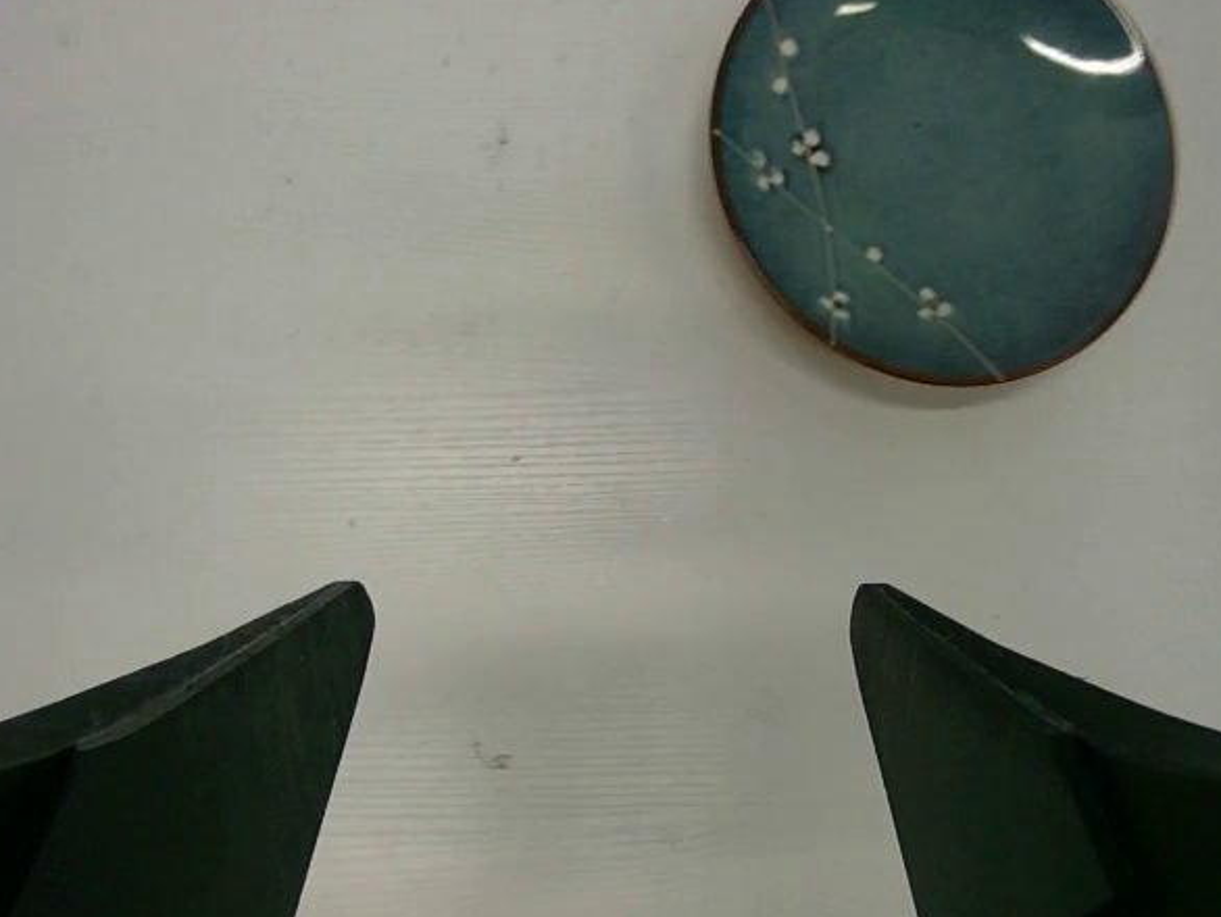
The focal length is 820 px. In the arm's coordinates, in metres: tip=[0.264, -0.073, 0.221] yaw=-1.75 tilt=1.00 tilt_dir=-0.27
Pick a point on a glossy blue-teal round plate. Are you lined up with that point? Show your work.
Glossy blue-teal round plate: at (942, 182)
Going straight down, the gripper lands at: (564, 596)
Offset right in the image ≈ 0.165 m
Offset up in the image ≈ 0.186 m
Image right, in the arm's axes = (cos(yaw), sin(yaw)) = (cos(-1.75), sin(-1.75)) = (-0.178, -0.984)
Image up, in the arm's axes = (-sin(yaw), cos(yaw)) = (0.984, -0.178)
Move = offset right × image right + offset up × image up = 0.165 × (-0.178, -0.984) + 0.186 × (0.984, -0.178) = (0.154, -0.195) m
New position = tip + move = (0.264, -0.073) + (0.154, -0.195) = (0.418, -0.268) m
Length of the move = √(0.154² + (-0.195)²) = 0.248 m
Lined up (within 0.02 m)? 0.248 ≥ 0.02, so no
